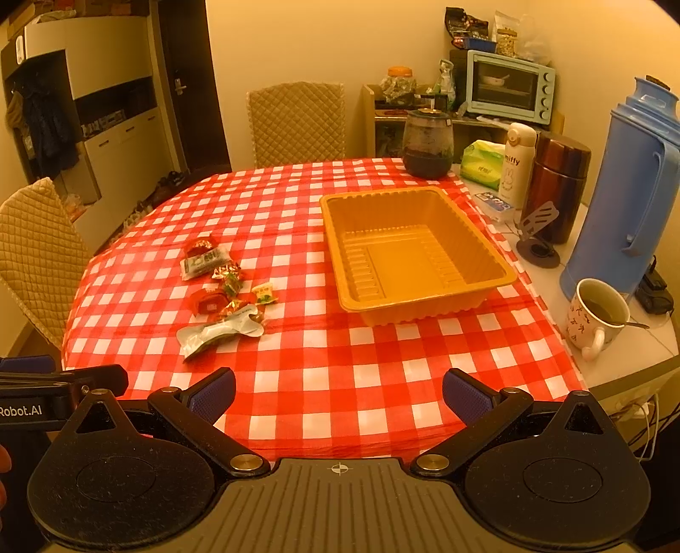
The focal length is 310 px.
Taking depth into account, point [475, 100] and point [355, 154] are 67 centimeters apart.
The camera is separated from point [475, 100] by 108 centimeters.
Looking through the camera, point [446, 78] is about 113 centimeters away.
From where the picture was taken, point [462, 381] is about 11 centimeters away.
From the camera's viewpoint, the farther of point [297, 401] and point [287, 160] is point [287, 160].
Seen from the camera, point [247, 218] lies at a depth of 61 centimeters.
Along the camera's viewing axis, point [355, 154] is 151 centimeters out.
